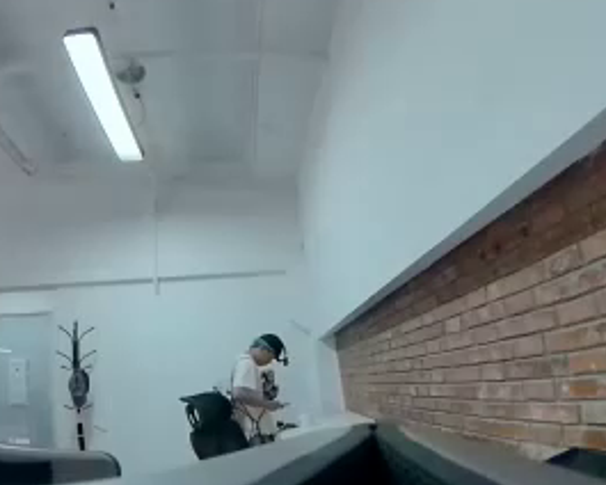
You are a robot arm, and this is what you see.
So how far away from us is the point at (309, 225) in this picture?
about 3.25 meters

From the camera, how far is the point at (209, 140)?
about 3.28 meters

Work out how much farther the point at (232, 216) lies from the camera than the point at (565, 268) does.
about 3.08 meters

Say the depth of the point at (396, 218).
about 1.27 meters

